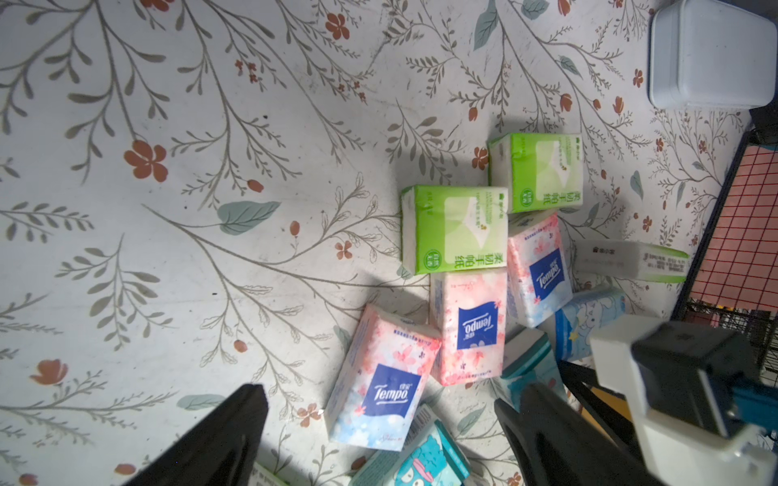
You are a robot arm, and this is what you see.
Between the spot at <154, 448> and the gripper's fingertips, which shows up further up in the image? the gripper's fingertips
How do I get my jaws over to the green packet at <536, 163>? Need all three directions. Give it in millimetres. 106 to the right, 48 up, 136 forward
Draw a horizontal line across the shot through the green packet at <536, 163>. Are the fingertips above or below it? below
